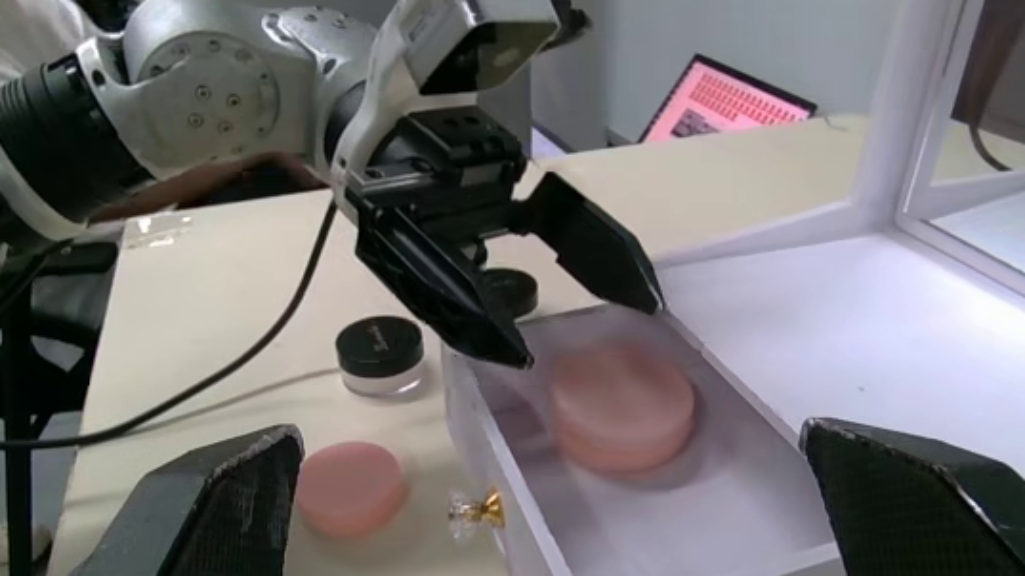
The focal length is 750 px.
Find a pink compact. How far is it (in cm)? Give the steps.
Position in the image: (621, 395)
Endpoints: (552, 408), (693, 408)
Span in the image = 693 - 552 = 141 px
Physical span ~ 5.2 cm
Depth = focal length * physical span / span in the image = 750 * 5.2 / 141 = 27.7 cm
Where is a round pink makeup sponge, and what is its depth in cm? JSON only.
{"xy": [354, 485], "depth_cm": 36.3}
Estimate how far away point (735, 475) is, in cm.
26.6
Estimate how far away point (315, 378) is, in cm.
46.2
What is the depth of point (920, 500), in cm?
7.7
